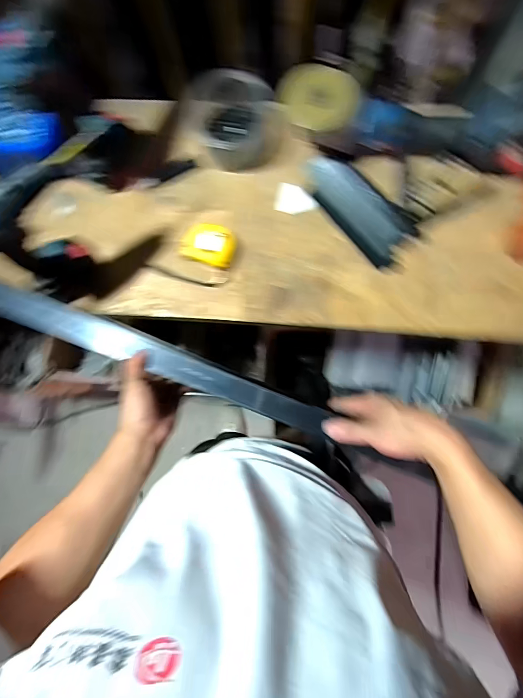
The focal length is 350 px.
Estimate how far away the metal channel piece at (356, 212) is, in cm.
56.2
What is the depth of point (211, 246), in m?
0.543
